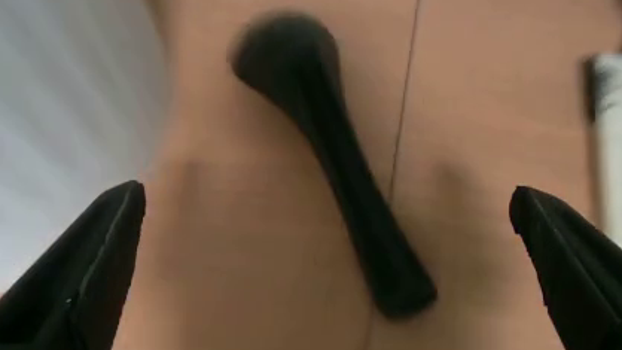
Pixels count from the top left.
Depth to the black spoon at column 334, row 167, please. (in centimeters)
15 centimeters.
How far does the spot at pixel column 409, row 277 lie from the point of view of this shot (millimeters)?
142 millimeters.
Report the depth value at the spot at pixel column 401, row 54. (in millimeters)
188 millimeters.
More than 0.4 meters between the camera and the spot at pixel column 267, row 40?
No.
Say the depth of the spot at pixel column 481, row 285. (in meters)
0.14 meters.
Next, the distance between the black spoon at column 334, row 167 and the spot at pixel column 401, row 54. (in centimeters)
6 centimeters.
